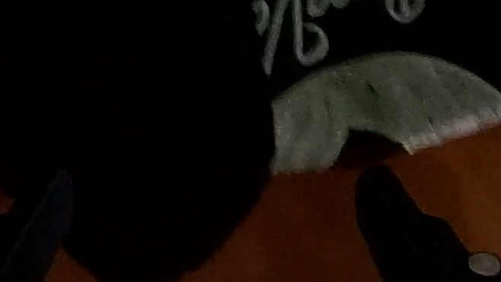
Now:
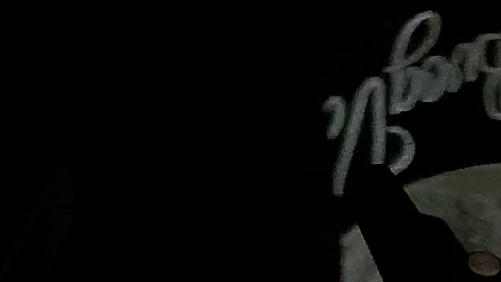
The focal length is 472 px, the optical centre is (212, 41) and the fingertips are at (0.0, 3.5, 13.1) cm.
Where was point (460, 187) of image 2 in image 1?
[368, 71]
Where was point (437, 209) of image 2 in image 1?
[349, 90]
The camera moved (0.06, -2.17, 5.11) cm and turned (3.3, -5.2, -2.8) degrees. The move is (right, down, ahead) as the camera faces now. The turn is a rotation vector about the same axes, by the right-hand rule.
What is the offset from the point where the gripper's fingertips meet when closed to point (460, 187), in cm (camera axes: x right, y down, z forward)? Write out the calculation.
In image 1: (368, 71)
Lens distortion: too large to triangulate
Depth by eye ≈ 14.0 cm
Right of the camera ≈ 8.5 cm
Down from the camera ≈ 5.0 cm
From the fingertips = (right, down, depth) - fingertips = (8.5, 5.0, 14.0) - (0.0, 3.5, 13.1) = (8.5, 1.5, 0.9) cm
Between the fingers? no
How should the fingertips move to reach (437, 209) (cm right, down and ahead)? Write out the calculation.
In image 1: (349, 90)
Lens distortion: too large to triangulate
Depth by eye ≈ 13.8 cm
Right of the camera ≈ 7.5 cm
Down from the camera ≈ 5.7 cm
From the fingertips = (right, down, depth) - fingertips = (7.5, 5.7, 13.8) - (0.0, 3.5, 13.1) = (7.5, 2.2, 0.7) cm
Between the fingers? no
